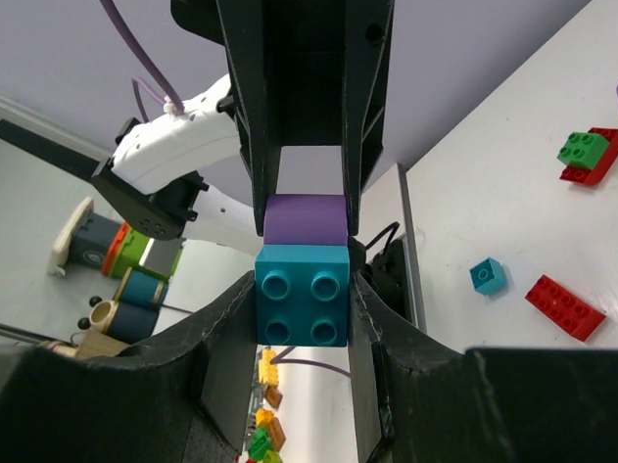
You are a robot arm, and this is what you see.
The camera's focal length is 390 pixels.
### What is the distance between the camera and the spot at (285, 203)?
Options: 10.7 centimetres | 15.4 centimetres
15.4 centimetres

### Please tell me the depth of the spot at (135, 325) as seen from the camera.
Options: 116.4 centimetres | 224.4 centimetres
224.4 centimetres

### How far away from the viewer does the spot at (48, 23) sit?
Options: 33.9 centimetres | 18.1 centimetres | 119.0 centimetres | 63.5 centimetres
63.5 centimetres

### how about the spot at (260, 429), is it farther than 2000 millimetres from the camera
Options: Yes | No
No

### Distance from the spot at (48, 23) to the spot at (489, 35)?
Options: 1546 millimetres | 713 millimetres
713 millimetres

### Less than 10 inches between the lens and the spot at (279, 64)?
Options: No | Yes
Yes

